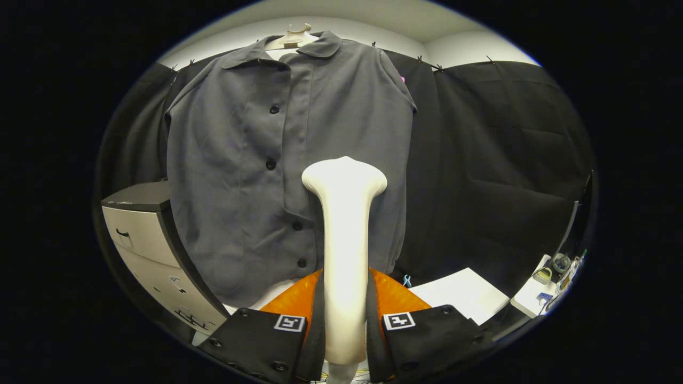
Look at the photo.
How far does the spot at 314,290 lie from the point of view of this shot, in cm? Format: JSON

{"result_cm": 10.3}

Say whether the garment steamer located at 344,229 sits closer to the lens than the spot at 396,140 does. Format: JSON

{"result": true}

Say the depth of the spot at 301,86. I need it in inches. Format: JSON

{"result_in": 8.5}

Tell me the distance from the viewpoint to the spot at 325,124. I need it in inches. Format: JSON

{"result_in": 9.4}

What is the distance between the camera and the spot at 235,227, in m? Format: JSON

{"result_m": 0.222}

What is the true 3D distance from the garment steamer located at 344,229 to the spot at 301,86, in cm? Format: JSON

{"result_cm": 25.5}

